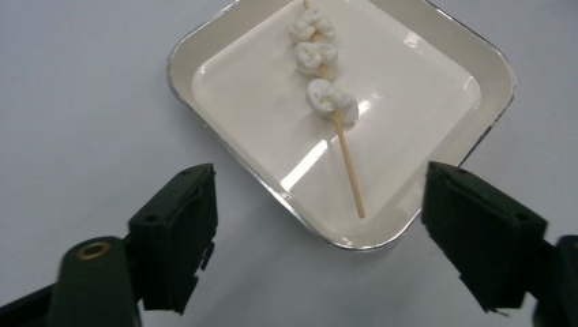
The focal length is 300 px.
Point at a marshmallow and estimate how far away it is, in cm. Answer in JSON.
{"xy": [327, 100], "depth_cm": 15.5}
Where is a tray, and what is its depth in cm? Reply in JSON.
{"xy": [426, 75], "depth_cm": 17.8}
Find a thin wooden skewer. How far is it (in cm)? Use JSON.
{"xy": [315, 37], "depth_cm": 17.9}
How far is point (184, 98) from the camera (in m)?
0.145
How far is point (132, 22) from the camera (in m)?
0.185
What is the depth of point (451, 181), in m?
0.083
